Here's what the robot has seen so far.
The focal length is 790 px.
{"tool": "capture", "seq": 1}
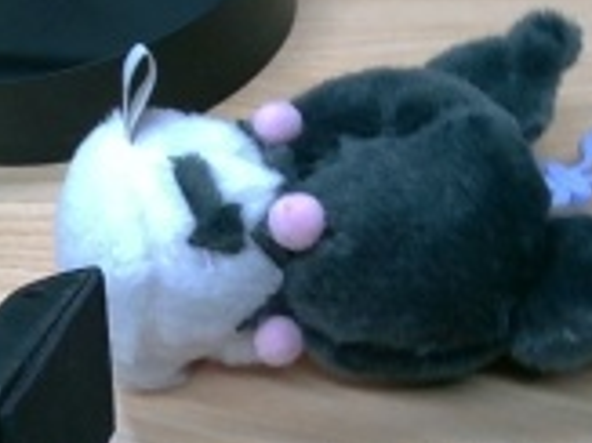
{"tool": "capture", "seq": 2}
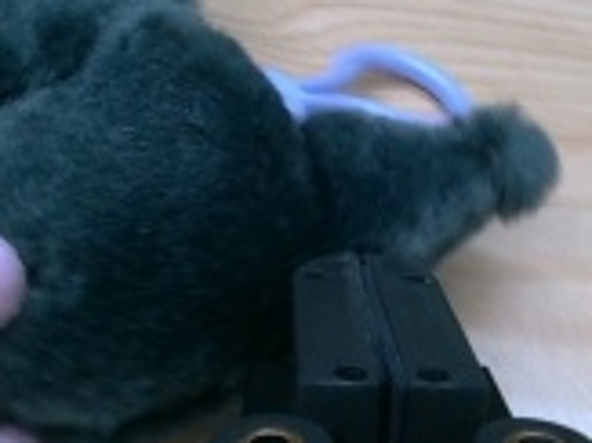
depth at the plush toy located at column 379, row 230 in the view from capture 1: 14.4 cm
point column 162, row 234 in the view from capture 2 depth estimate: 9.1 cm
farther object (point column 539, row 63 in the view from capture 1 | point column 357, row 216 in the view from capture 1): point column 539, row 63 in the view from capture 1
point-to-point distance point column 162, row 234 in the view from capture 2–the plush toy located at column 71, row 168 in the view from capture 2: 1.2 cm
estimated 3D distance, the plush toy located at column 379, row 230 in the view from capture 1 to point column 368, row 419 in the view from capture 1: 4.3 cm
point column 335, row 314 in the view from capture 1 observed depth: 14.8 cm
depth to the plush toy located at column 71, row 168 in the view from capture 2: 8.8 cm
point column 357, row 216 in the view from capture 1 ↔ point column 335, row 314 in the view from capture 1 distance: 1.9 cm
